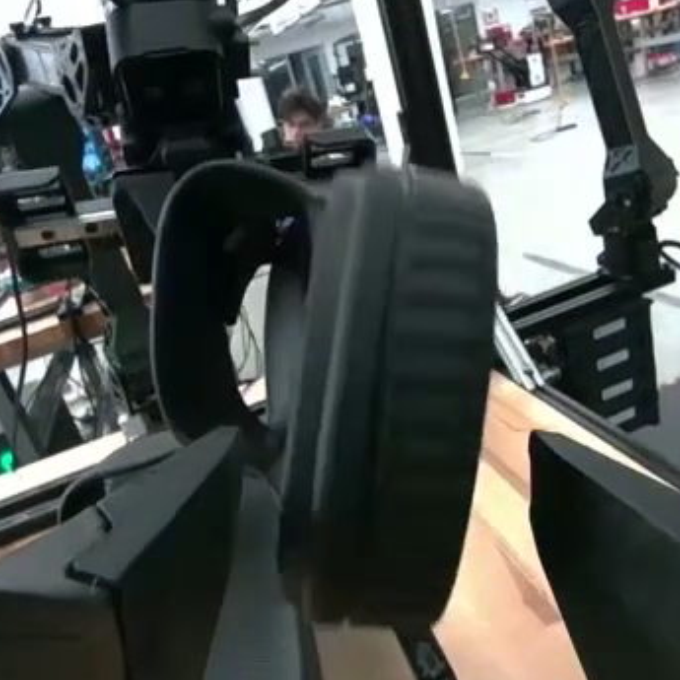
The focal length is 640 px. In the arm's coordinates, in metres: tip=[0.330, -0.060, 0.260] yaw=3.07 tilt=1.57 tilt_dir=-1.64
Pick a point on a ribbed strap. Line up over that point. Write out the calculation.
Ribbed strap: pixel (393, 284)
Spot straight below the gripper: (396, 461)
Error right in the image ≈ 0.008 m
Error up in the image ≈ 0.000 m
Image right, in the arm's axes = (cos(yaw), sin(yaw)) = (cos(3.07), sin(3.07)) = (-0.997, 0.072)
Image up, in the arm's axes = (-sin(yaw), cos(yaw)) = (-0.072, -0.997)
Move = error right × image right + error up × image up = 0.008 × (-0.997, 0.072) + 0.000 × (-0.072, -0.997) = (-0.008, 0.001) m
Goal = tip + move = (0.330, -0.060) + (-0.008, 0.001) = (0.322, -0.059) m
Length of the move = √((-0.008)² + 0.001²) = 0.008 m
Lined up to begin with (within 0.02 m)? 0.008 < 0.02, so yes
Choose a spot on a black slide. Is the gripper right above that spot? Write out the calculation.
Black slide: pixel (383, 363)
Spot straight below the gripper: (396, 461)
Error right in the image ≈ 0.003 m
Error up in the image ≈ -0.004 m
Image right, in the arm's axes = (cos(yaw), sin(yaw)) = (cos(3.07), sin(3.07)) = (-0.997, 0.072)
Image up, in the arm's axes = (-sin(yaw), cos(yaw)) = (-0.072, -0.997)
Move = error right × image right + error up × image up = 0.003 × (-0.997, 0.072) + (-0.004) × (-0.072, -0.997) = (-0.003, 0.004) m
Goal = tip + move = (0.330, -0.060) + (-0.003, 0.004) = (0.327, -0.056) m
Length of the move = √((-0.003)² + 0.004²) = 0.005 m
Lined up (within 0.02 m)? 0.005 < 0.02, so yes
